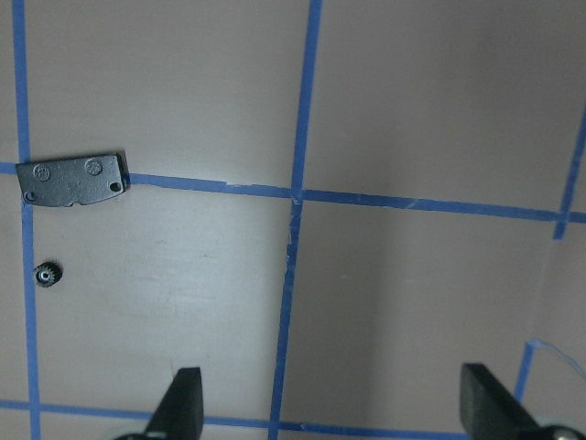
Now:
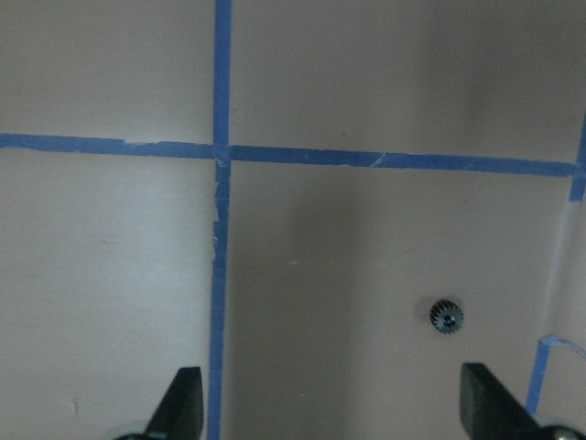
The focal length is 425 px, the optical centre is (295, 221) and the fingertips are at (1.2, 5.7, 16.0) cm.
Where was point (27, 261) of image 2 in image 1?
[147, 269]
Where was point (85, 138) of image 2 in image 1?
[197, 180]
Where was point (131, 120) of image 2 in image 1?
[232, 168]
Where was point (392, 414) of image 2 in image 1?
[409, 398]
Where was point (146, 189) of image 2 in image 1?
[239, 219]
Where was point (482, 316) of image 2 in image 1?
[482, 323]
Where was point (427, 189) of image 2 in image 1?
[446, 226]
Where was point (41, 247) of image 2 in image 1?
[158, 258]
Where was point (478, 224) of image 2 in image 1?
[483, 254]
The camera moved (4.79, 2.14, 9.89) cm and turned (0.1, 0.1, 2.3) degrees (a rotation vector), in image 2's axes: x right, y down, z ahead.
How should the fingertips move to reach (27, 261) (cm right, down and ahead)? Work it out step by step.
Same point in image 1: (147, 269)
Lens distortion: small
With the camera's turn undone = (147, 269) rotated by (-0.1, -0.1, -2.3) degrees = (148, 276)
Shift in x = 148 − 27 = 121 px
Pixels from centre = 148 − 295 = -147 px
Depth = (focal length × move right − pixels from centre × move ahead) / shift = (425 × 4.79 − (-147) × 9.89) / 121 = (2035.75 − (-1453.83)) / 121 = 3489.58 / 121 = 28.8 cm
Right of the camera = (x − centre x) × depth / focal length = (27 − 295) × 28.8 / 425 = -18.2 cm
Down from the camera = (y − centre y) × depth / focal length = (261 − 221) × 28.8 / 425 = 2.7 cm
From the fingertips = (right, down, depth) − fingertips = (-18.2, 2.7, 28.8) − (1.2, 5.7, 16.0) = (-19.4, -3.0, 12.8) cm
Is that point where the fingertips would close? no
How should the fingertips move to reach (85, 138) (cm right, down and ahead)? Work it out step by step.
Same point in image 1: (197, 180)
Lens distortion: small
With the camera's turn undone = (197, 180) rotated by (-0.1, -0.1, -2.3) degrees = (195, 185)
Shift in x = 195 − 85 = 110 px
Pixels from centre = 195 − 295 = -100 px
Depth = (focal length × move right − pixels from centre × move ahead) / shift = (425 × 4.79 − (-100) × 9.89) / 110 = (2035.75 − (-989)) / 110 = 3024.75 / 110 = 27.5 cm
Right of the camera = (x − centre x) × depth / focal length = (85 − 295) × 27.5 / 425 = -13.6 cm
Down from the camera = (y − centre y) × depth / focal length = (138 − 221) × 27.5 / 425 = -5.4 cm
From the fingertips = (right, down, depth) − fingertips = (-13.6, -5.4, 27.5) − (1.2, 5.7, 16.0) = (-14.8, -11.1, 11.5) cm
Is that point where the fingertips would close? no
